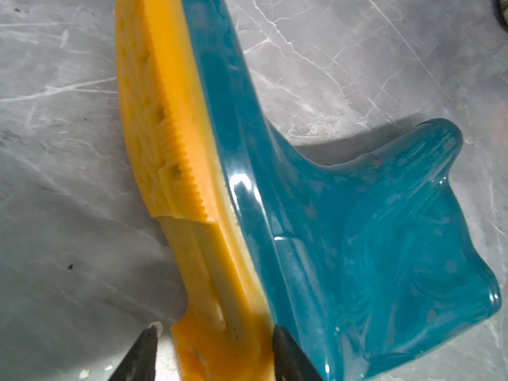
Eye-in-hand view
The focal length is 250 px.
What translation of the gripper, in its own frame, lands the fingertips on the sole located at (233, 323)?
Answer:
0.5 cm right, 0.6 cm up, 0.2 cm forward.
